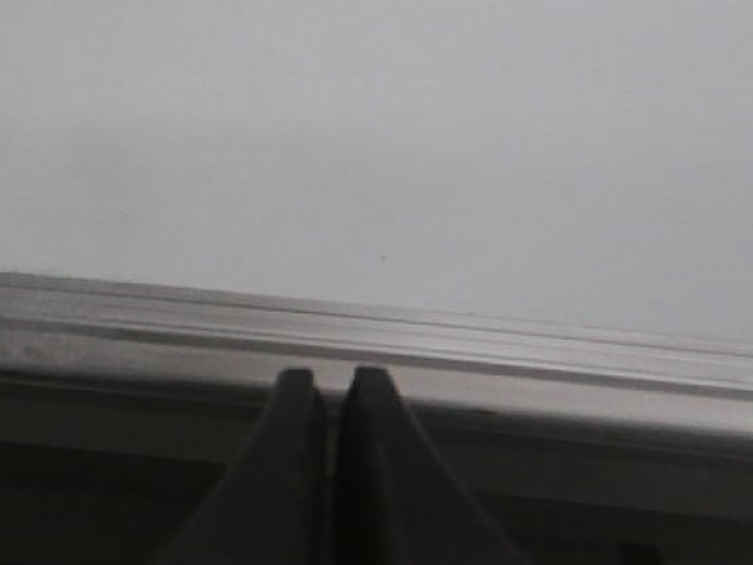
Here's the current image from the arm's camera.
Query: How much farther forward along the gripper's axis is the rail located at <297, 321> than the fingertips? No need to be exact.
Result: 7 centimetres
Query: Please check if the fingers are aligned to the rail located at <297, 321> within 1 centimetre. (yes/no)
Result: no
